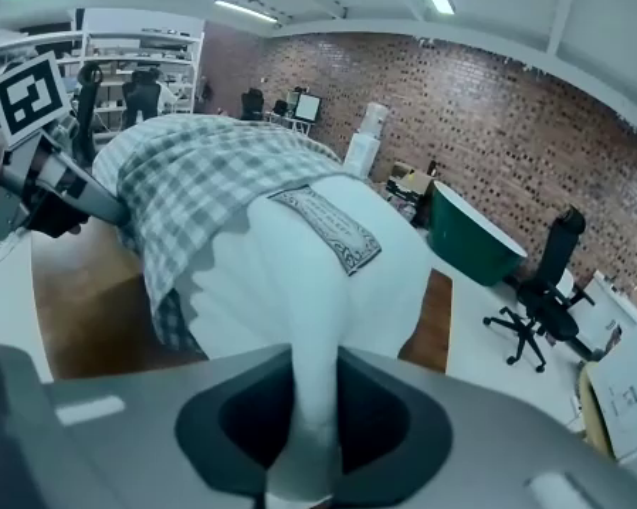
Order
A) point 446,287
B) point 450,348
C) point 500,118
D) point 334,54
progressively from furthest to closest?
point 334,54
point 500,118
point 450,348
point 446,287

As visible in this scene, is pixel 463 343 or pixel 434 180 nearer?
pixel 463 343

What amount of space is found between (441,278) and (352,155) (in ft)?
8.458

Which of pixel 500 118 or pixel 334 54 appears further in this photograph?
pixel 334 54

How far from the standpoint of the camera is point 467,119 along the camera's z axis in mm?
1920

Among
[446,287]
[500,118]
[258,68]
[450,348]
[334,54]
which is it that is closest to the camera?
[446,287]

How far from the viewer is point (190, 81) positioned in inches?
109.88

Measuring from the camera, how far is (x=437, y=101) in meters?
2.054

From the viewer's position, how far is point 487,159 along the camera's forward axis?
1932 mm

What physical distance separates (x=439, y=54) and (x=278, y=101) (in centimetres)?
249.4

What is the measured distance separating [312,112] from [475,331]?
3.543 metres

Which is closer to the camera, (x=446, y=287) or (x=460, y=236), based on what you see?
(x=446, y=287)

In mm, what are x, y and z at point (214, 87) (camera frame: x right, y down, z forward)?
(-3163, -4944, 5050)

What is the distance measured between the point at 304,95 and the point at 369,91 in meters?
1.034

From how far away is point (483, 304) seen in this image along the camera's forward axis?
1.666 metres

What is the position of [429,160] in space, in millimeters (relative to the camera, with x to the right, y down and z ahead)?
(1397, -1168, 2385)

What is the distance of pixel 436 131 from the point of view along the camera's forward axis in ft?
7.228

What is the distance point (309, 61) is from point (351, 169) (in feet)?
7.651

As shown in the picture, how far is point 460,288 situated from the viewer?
5.802 feet

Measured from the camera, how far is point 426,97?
6.955 feet

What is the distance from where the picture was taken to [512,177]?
180.6cm

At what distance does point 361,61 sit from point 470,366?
12.505ft

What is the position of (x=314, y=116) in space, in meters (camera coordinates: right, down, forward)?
(-0.080, -2.201, 3.074)
